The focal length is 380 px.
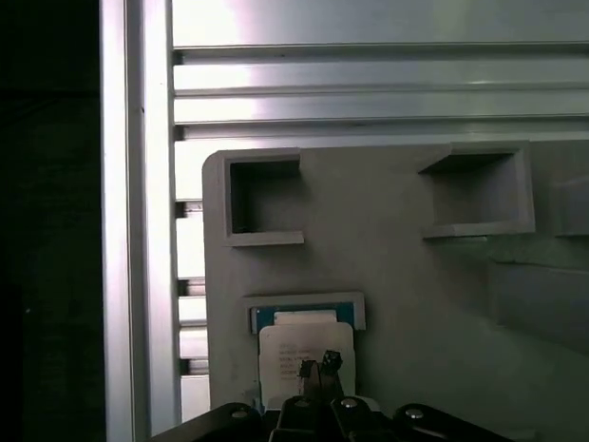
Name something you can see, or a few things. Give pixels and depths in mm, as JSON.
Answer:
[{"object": "grey fixture tray", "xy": [420, 310], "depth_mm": 186}, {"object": "cpu", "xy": [306, 346], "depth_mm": 168}]

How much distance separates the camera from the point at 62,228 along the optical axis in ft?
3.32

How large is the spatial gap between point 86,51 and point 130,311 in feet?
3.56

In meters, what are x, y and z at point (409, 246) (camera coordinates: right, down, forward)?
(0.058, 0.013, 0.188)

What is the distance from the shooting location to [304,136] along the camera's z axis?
19.8cm

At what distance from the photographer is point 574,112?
201 millimetres

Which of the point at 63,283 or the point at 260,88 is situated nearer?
the point at 260,88

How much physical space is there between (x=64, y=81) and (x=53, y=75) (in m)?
0.03

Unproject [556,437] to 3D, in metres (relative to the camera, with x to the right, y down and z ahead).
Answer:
(0.132, 0.109, 0.185)

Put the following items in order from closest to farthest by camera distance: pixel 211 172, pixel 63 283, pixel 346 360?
1. pixel 346 360
2. pixel 211 172
3. pixel 63 283

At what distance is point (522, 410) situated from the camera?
185mm

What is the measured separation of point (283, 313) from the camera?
0.564ft

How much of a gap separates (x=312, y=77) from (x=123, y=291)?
147 mm

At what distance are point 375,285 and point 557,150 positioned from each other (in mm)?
118

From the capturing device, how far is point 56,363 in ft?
3.25

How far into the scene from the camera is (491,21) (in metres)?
0.20

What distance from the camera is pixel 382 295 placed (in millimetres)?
186

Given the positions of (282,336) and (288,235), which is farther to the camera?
(282,336)
